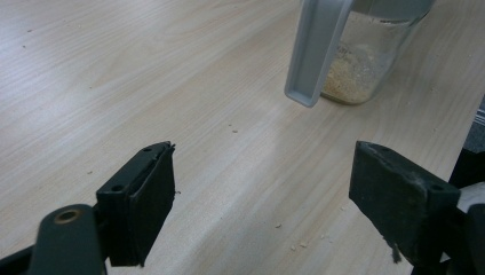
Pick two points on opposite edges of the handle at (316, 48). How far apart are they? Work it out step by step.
True span ≈ 2.2 cm
Endpoints: (295, 41), (333, 54)
Apparent span = √((333 - 295)² + (54 - 41)²) = 40 px
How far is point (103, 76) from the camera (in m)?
0.209
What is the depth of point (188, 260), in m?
0.126
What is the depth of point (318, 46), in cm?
13.3
